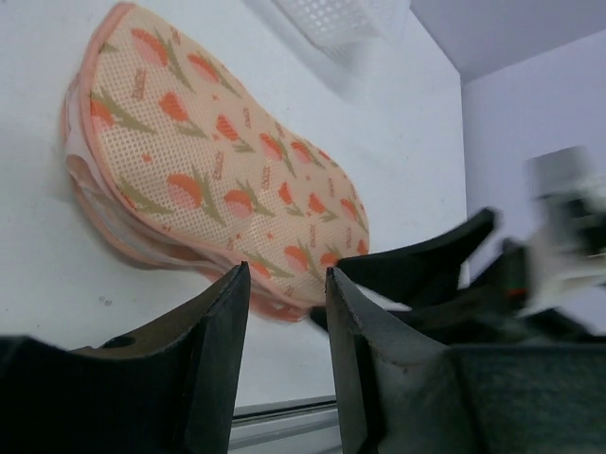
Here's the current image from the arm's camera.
Straight-line distance, pixel (582, 330) to pixel (543, 242)? Report lengths in m. Answer: 0.066 m.
In the actual world, pixel (210, 429) is how far from pixel (230, 300)? Report lengths in m. Answer: 0.034 m.
Which of pixel (210, 429) or pixel (599, 354) is the shorter distance from the camera? Answer: Pixel (599, 354).
If you measured straight from pixel (322, 156) to pixel (386, 337) with a ruler, what would you get? Report lengths in m. Answer: 0.339 m.
For pixel (322, 156) and pixel (230, 300), whose distance to the camera is larger? Answer: Pixel (322, 156).
